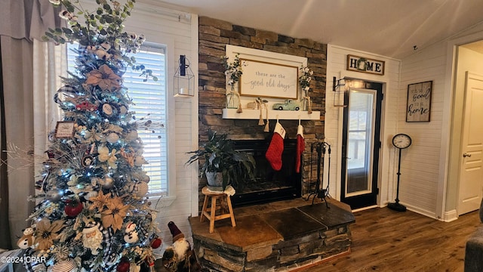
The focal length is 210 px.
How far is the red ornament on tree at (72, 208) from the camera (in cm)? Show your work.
Edges: (64, 207), (83, 207)
Real size ~ 11.2 cm
Apparent size = 83 - 64 = 19 px
Depth = focal length * real size / apparent size = 210 * 11.2 / 19 = 123.8 cm
